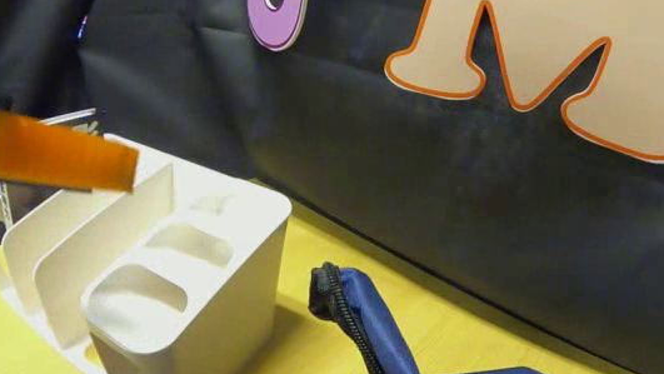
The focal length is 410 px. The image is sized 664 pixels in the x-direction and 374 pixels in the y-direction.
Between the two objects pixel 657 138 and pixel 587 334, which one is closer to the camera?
pixel 657 138

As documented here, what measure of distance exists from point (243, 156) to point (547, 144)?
573mm

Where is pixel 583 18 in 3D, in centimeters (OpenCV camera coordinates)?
(24.4, -21.5, 32.4)

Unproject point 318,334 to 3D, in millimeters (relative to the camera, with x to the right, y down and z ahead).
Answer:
(-25, 217, 493)

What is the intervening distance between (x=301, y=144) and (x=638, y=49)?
1.678 ft

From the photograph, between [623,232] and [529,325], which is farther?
[529,325]

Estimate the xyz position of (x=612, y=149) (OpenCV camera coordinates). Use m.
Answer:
(0.304, -0.058, 0.362)

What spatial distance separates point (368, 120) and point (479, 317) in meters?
0.382

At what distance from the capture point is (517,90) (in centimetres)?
40.7

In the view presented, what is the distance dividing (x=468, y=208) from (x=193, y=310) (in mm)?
381

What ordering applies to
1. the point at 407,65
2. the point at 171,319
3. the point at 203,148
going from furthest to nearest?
the point at 203,148 > the point at 407,65 > the point at 171,319

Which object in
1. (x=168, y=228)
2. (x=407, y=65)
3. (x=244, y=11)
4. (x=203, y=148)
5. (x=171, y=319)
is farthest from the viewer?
(x=203, y=148)

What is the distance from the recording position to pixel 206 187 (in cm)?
46.3

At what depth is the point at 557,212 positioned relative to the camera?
17.08 inches

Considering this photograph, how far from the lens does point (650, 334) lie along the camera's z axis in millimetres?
393

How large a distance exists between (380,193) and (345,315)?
17.72 inches

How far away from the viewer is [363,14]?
19.14 inches

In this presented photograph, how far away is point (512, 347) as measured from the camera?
1.644 ft

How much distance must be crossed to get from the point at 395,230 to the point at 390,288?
105mm

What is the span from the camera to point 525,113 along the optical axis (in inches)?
16.20

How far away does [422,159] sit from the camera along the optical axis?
0.533m

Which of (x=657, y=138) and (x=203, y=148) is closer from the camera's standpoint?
(x=657, y=138)

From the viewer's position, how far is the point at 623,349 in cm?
42.9
